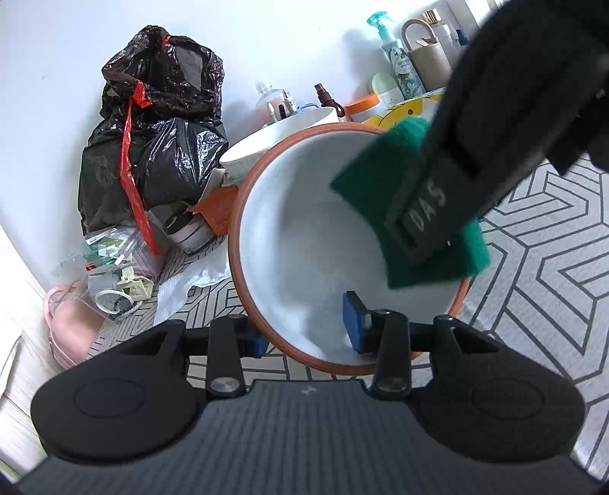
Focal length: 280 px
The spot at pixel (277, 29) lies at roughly 440 mm from the camera.
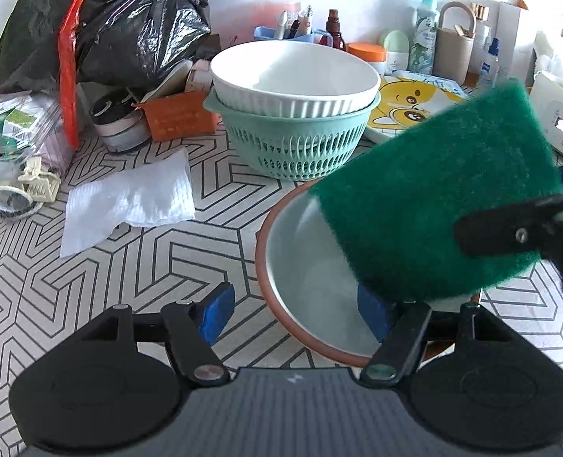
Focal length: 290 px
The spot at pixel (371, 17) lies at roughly 382 mm from the camera.
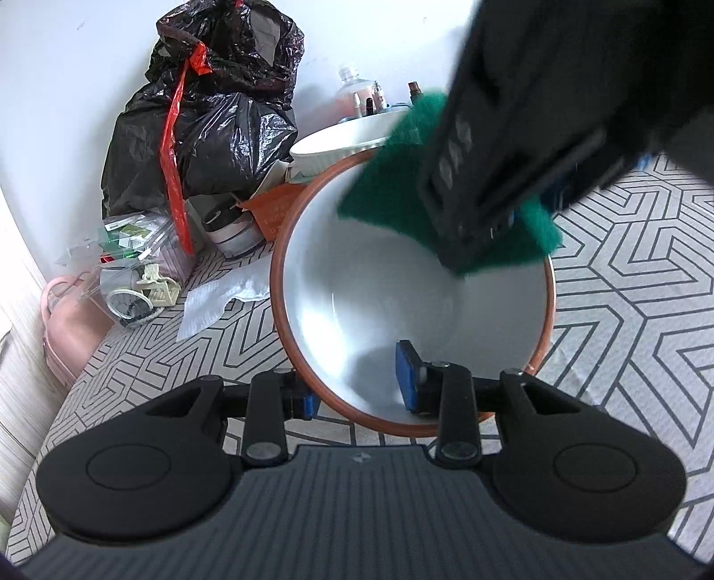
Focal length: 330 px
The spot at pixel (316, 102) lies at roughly 472 mm from the camera.
